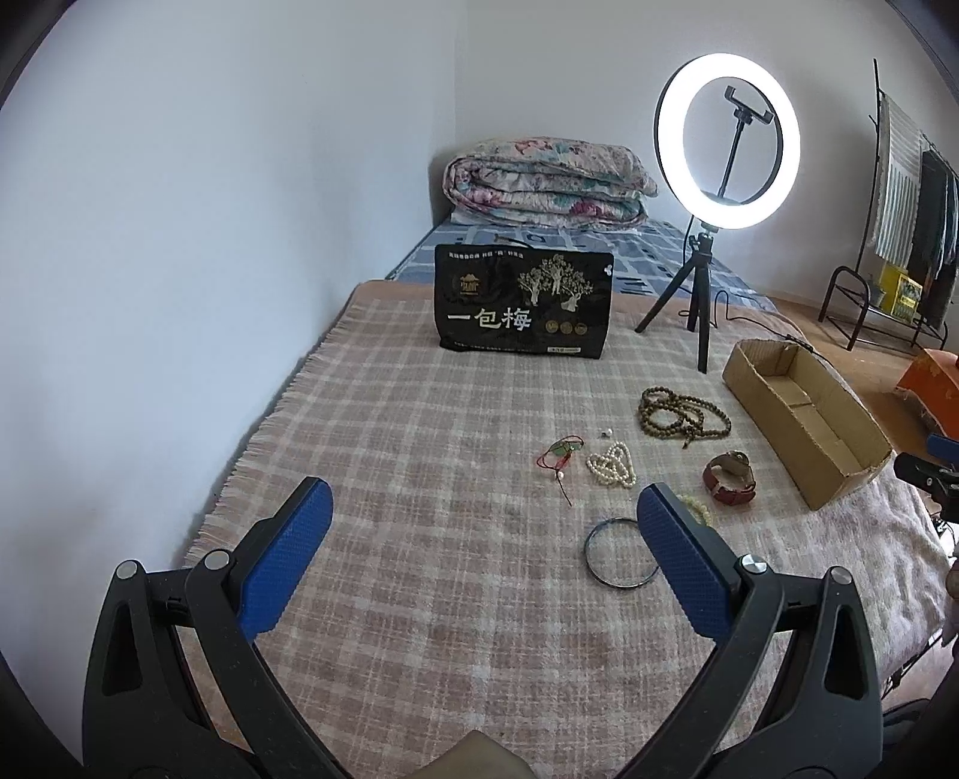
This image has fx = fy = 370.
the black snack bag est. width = 14.6 cm
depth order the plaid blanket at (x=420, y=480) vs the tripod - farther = the tripod
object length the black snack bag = 23.8 cm
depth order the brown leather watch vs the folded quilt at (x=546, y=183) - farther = the folded quilt
